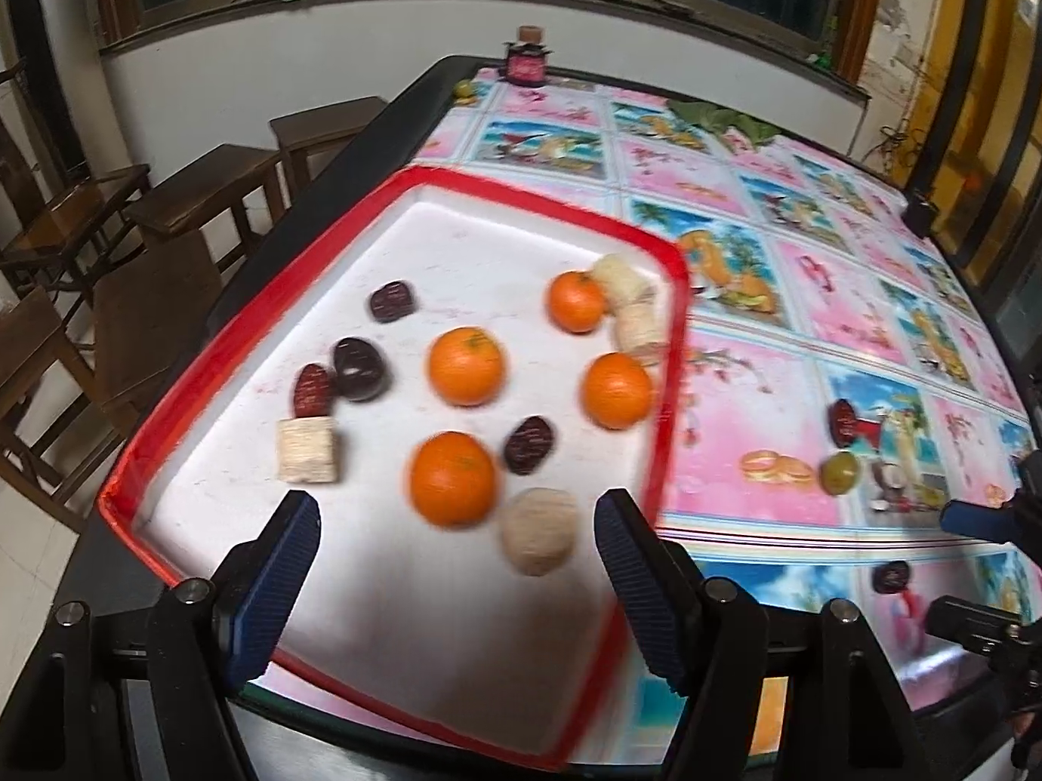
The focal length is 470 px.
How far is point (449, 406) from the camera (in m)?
0.22
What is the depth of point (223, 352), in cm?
20.5
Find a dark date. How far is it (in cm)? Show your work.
Pixel: (531, 439)
Endpoints: (509, 468), (547, 422)
Span in the image = sqrt((547 - 509)^2 + (468 - 422)^2) = 60 px
Real span ≈ 2.6 cm
Depth = focal length * real span / span in the image = 470 * 2.6 / 60 = 20.4 cm
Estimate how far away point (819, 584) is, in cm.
16.2
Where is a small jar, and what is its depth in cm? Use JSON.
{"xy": [527, 54], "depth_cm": 52.1}
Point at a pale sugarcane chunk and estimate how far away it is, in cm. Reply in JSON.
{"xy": [305, 439], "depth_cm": 17.7}
